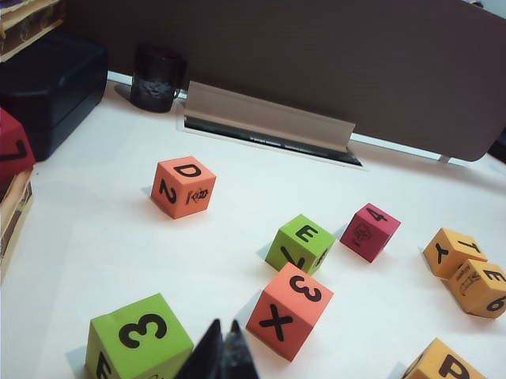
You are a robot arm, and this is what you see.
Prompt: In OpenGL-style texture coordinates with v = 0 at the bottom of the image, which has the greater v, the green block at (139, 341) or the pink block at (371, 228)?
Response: the pink block

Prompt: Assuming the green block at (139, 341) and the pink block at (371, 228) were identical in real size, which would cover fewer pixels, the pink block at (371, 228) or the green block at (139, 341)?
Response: the pink block

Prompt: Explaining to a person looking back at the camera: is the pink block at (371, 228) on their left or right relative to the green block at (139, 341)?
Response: left

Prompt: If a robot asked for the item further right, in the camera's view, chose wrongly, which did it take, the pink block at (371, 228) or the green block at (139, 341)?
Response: the green block

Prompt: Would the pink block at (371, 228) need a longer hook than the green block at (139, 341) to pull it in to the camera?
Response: yes

